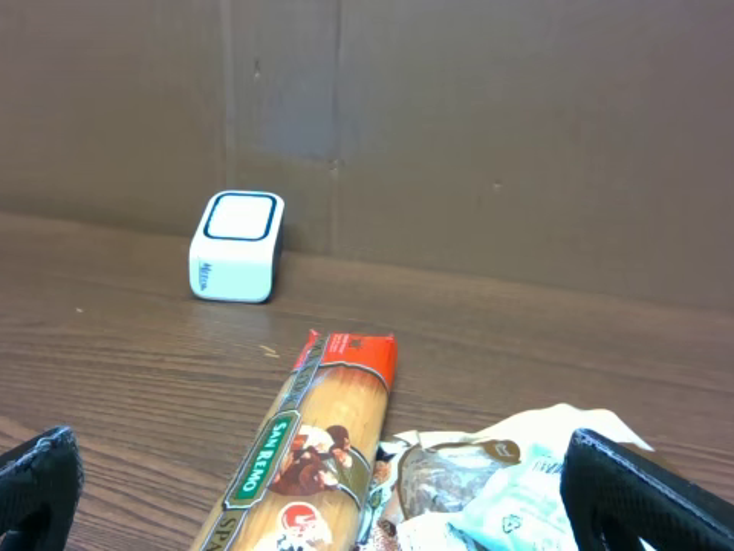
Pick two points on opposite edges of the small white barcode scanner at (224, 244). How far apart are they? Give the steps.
True span ≈ 9.4 cm
Edge pixels: (192, 242), (279, 249)
Apparent span = √((279 − 192)² + (249 − 242)²) = 87 px
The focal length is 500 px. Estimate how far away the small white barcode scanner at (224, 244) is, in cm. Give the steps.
Depth = focal length × true span / apparent span = 500 × 9.4 / 87 = 54.0 cm
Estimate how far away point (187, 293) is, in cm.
55.4
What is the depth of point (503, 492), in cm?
27.0
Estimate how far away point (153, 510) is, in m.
0.297
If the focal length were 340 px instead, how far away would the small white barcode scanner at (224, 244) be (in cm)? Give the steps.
Depth = focal length × true span / apparent span = 340 × 9.4 / 87 = 36.7 cm
